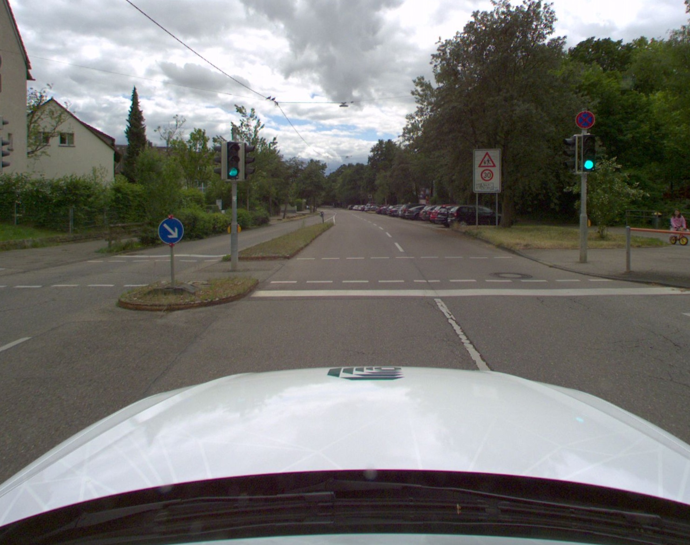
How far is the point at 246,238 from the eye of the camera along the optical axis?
68.9ft

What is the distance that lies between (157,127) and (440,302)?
48405 millimetres

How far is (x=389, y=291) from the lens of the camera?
7784 millimetres

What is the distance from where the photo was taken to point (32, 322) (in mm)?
6358

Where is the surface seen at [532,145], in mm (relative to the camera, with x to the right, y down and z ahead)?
(7629, -5034, 17468)

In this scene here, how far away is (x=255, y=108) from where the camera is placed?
30.9 m

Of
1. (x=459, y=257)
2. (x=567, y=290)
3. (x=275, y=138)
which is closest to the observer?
(x=567, y=290)

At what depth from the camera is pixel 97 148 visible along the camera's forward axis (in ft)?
145

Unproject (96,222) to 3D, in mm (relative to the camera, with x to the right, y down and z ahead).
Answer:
(-10612, -2185, 19587)

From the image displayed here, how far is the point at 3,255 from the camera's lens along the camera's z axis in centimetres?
1352

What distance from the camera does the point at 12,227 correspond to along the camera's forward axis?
16522 mm

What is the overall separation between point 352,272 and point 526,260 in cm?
495

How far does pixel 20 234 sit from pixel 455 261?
580 inches

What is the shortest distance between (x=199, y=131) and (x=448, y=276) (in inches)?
1718

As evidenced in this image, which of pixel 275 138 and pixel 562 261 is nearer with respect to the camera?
pixel 562 261

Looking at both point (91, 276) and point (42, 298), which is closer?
point (42, 298)

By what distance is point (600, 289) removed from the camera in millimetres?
7824

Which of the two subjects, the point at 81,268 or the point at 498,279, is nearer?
the point at 498,279

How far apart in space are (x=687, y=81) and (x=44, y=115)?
5093 centimetres

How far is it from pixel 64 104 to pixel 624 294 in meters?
44.0

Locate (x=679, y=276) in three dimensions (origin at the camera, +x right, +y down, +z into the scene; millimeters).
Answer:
(6285, 57, 8390)

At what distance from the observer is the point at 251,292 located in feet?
25.8

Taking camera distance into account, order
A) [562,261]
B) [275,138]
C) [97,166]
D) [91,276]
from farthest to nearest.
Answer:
[97,166] → [275,138] → [562,261] → [91,276]
